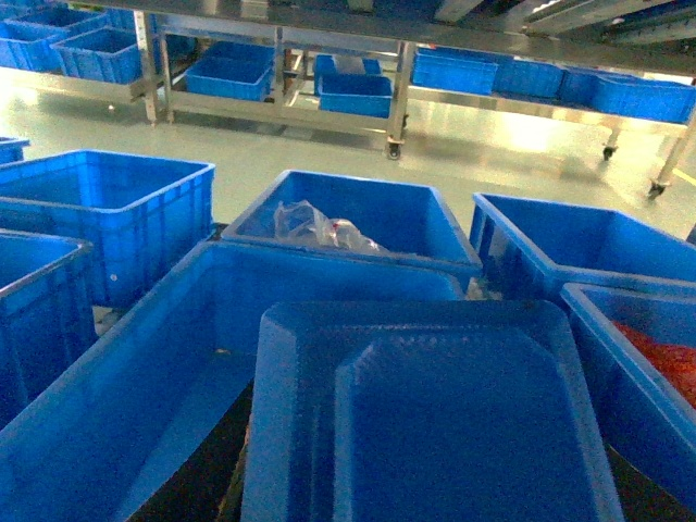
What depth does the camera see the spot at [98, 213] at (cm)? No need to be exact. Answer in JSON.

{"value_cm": 61}

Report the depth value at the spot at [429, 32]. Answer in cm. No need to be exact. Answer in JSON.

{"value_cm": 78}

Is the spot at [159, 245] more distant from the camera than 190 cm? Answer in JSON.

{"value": false}

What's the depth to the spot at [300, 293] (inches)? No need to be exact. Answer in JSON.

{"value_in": 22}

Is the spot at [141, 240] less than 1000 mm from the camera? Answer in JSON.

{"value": true}

